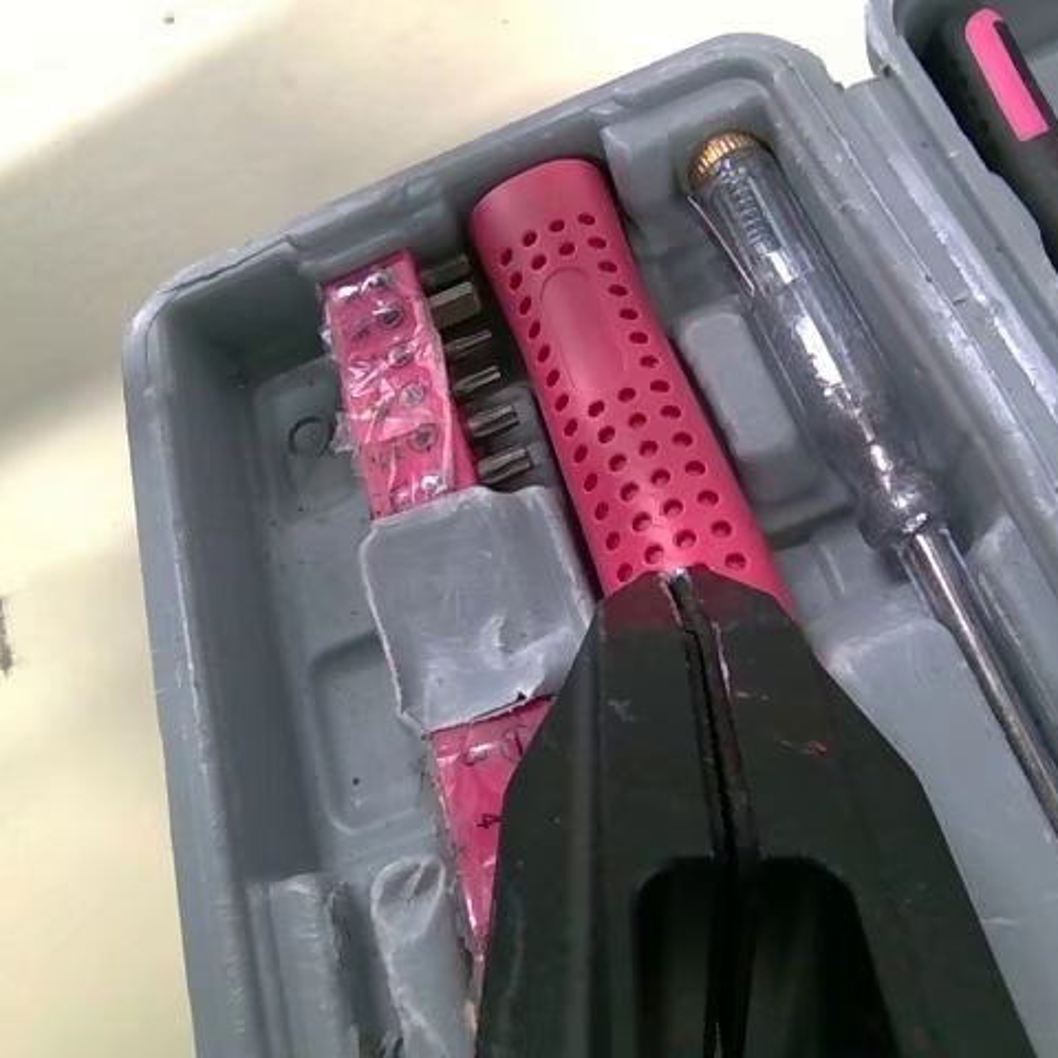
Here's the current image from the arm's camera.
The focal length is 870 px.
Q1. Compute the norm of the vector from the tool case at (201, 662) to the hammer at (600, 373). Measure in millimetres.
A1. 67mm.

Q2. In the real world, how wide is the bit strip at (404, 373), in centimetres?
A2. 1.7cm.

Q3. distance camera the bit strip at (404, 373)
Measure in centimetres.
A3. 12.9cm.

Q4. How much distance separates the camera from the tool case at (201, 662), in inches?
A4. 4.6in.

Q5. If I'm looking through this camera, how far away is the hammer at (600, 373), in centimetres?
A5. 12.1cm.

